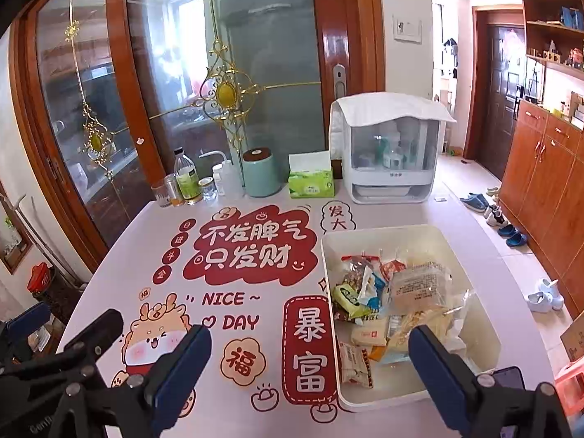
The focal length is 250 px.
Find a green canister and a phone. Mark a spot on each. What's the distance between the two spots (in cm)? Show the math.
Green canister: pixel (258, 173), depth ≈ 70.9 cm
Phone: pixel (508, 379), depth ≈ 28.7 cm
Gap across the image ≈ 66.4 cm
Depth gap = 70.9 − 28.7 = 42.2 cm
Straight-line distance = √(gap across the image² + depth gap²) = √(66.4² + 42.2²) = 78.7 cm
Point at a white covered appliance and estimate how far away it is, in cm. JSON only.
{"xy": [387, 152], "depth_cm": 58.8}
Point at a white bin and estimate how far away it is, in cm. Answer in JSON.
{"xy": [483, 339], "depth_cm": 31.1}
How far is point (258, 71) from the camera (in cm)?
59.5
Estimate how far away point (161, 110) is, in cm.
64.1
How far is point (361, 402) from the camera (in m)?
0.321
